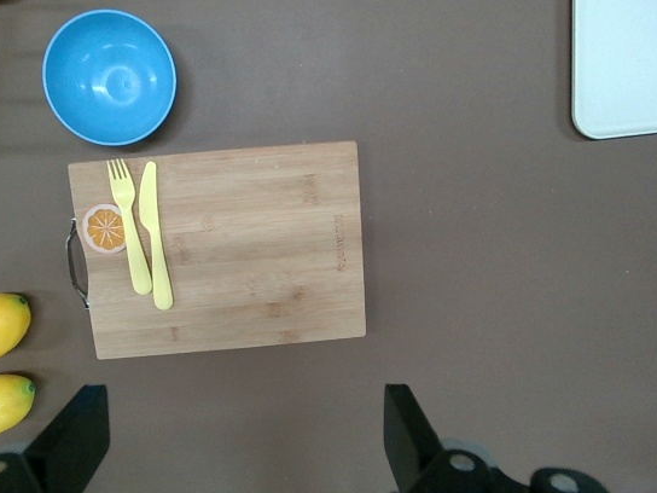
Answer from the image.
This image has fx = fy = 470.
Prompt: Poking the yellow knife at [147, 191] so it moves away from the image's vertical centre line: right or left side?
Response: right

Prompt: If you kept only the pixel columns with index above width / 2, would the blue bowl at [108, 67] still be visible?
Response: no

